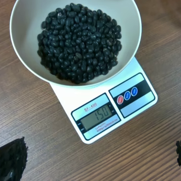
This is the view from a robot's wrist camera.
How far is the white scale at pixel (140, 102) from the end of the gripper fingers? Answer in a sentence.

The Euclidean distance from the gripper fingertips to the white scale at pixel (140, 102) is 20.0 centimeters.

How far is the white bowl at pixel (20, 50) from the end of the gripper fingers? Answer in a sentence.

The Euclidean distance from the gripper fingertips to the white bowl at pixel (20, 50) is 17.4 centimeters.

